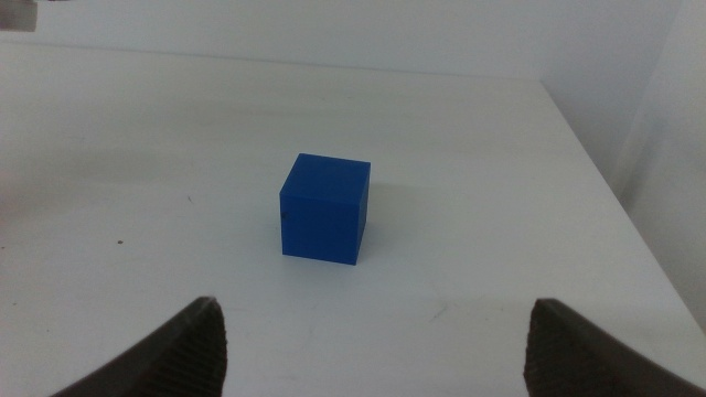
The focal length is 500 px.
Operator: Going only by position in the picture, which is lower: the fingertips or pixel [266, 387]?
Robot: pixel [266, 387]
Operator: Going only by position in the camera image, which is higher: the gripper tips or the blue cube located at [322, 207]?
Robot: the blue cube located at [322, 207]
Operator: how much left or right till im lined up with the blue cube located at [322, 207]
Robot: 2.4 cm to the left
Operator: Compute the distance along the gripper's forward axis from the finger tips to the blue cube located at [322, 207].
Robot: approximately 17.9 cm
